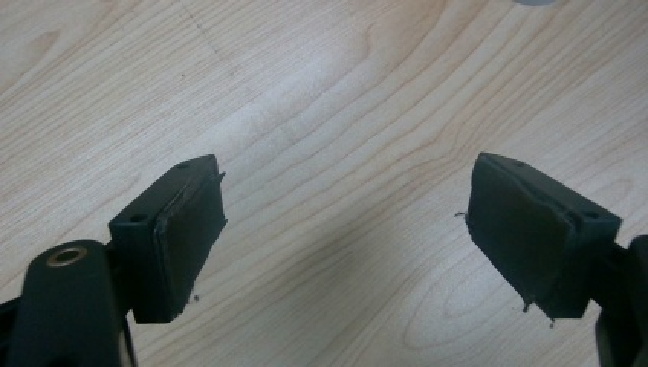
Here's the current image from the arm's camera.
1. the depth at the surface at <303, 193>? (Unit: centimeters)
15.2 centimeters
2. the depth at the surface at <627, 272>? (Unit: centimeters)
6.3 centimeters
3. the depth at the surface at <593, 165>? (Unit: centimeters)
15.1 centimeters
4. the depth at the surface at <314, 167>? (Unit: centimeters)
15.4 centimeters
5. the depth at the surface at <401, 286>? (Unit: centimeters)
14.3 centimeters
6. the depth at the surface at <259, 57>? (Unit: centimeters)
16.6 centimeters
